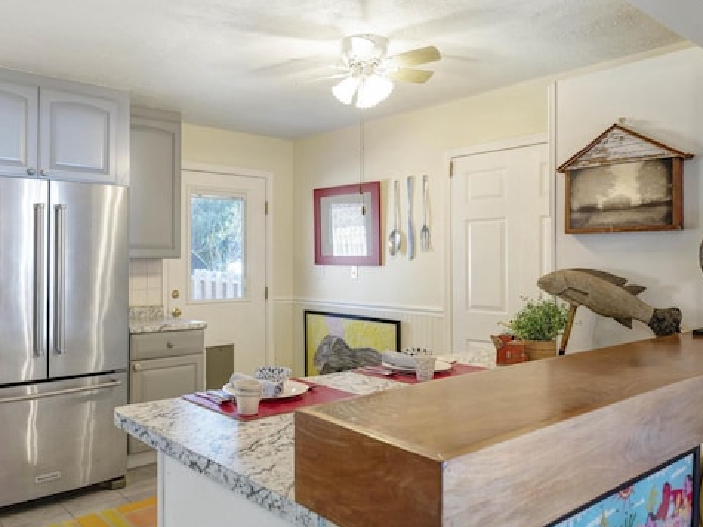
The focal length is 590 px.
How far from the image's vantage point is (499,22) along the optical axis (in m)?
2.58

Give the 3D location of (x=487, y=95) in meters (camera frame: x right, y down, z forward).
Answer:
(0.81, -1.01, 3.65)

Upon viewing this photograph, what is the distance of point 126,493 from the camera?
3.19m

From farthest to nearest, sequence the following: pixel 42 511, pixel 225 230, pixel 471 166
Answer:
pixel 225 230
pixel 471 166
pixel 42 511

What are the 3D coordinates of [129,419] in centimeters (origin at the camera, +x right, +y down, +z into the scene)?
(-59, 41, 151)

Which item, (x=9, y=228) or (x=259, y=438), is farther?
(x=9, y=228)

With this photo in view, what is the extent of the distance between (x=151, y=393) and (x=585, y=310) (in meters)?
2.48

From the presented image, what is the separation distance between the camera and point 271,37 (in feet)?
8.79

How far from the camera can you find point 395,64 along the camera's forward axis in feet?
8.96

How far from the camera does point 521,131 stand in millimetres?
3483

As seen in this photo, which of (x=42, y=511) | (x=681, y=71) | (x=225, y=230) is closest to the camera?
(x=681, y=71)

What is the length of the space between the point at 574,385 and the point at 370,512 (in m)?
0.49

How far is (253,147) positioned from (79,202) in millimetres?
1867

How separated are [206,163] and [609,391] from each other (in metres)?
3.85

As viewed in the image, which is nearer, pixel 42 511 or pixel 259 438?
pixel 259 438

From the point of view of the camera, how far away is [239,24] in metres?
2.51

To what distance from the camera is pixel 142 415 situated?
1.56m

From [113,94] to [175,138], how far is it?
0.61m

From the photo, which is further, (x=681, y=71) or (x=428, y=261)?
(x=428, y=261)

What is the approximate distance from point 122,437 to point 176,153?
73.4 inches

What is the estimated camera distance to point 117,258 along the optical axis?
323cm

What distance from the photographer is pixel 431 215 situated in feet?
13.1

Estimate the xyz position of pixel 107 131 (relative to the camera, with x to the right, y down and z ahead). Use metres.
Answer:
(-1.41, -0.76, 3.32)
